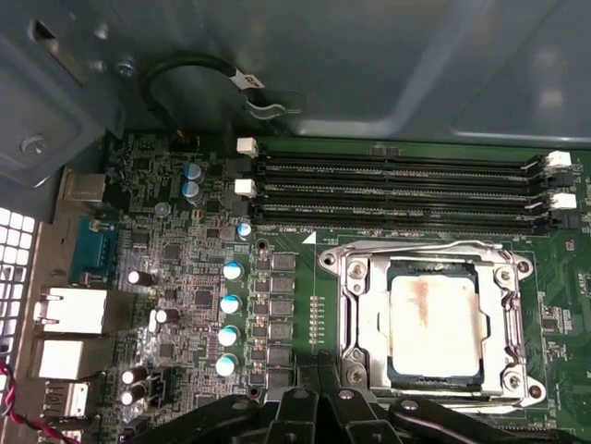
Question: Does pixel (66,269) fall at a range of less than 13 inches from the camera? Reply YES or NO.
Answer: YES

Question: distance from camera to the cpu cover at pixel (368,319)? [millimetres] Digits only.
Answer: 164

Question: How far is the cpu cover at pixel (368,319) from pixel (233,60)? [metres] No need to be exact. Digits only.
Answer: 0.12

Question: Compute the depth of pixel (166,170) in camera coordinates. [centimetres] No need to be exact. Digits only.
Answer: 18

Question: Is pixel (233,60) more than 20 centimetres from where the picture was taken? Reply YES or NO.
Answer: NO

